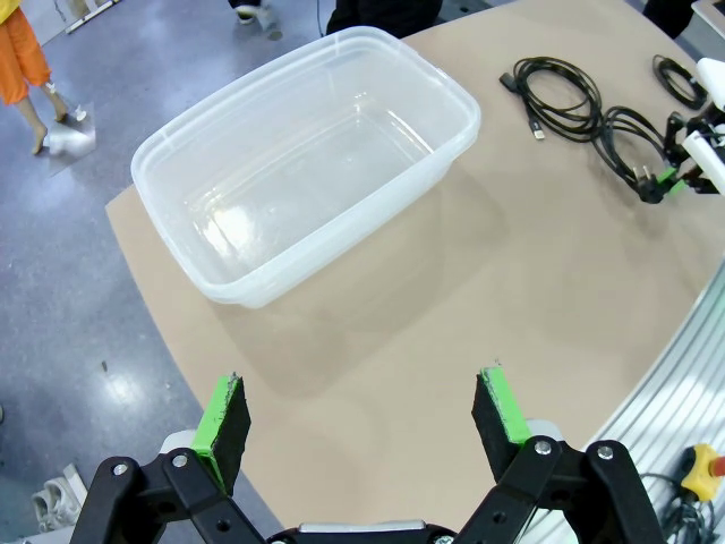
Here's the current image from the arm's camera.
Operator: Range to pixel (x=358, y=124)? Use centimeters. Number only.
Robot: 50.7
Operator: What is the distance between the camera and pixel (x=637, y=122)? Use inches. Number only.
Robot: 21.4
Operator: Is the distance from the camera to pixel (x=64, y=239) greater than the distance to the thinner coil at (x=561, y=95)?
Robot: yes
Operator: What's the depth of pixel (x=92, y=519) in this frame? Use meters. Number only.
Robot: 0.066
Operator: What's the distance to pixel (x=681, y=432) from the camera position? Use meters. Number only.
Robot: 0.519
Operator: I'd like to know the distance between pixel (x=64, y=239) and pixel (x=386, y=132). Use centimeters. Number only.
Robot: 164.9
